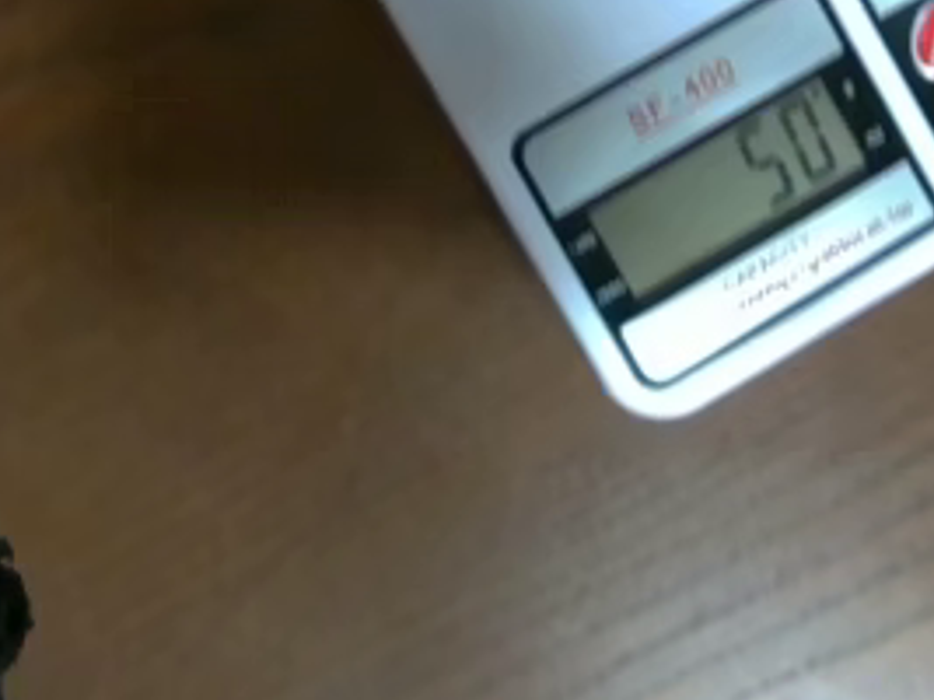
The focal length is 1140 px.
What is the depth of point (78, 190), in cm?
23.2
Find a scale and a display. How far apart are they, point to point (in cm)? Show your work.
Scale: pixel (806, 12), depth: about 21.6 cm
Display: pixel (781, 152), depth: about 21.5 cm
Gap in the image plane: about 2.7 cm
Depth gap = 21.6 - 21.5 = 0.1 cm
Distance = sqrt(gap in the image plane^2 + depth gap^2) = sqrt(2.7^2 + 0.1^2) = 2.7 cm
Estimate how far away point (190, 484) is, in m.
0.226
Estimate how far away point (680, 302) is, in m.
0.214
